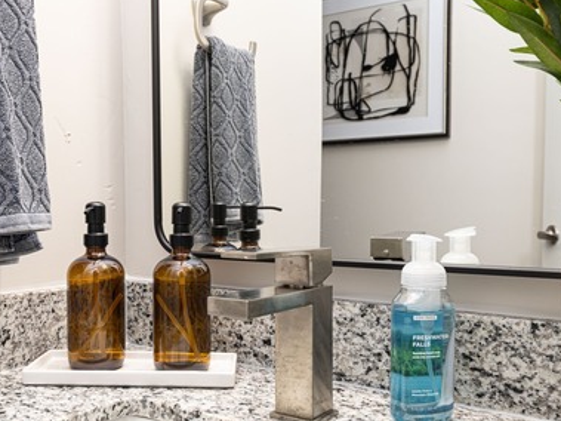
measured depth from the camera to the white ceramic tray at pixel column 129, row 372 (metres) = 0.900
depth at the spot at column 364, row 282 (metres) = 0.903
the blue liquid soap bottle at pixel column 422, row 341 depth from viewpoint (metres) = 0.725
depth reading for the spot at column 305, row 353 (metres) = 0.777
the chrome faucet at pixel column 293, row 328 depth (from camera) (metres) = 0.783
